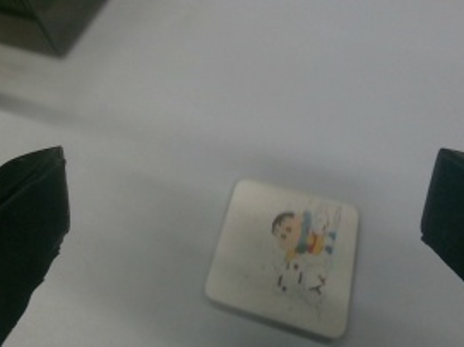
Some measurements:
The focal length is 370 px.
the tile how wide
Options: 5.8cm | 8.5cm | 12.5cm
5.8cm
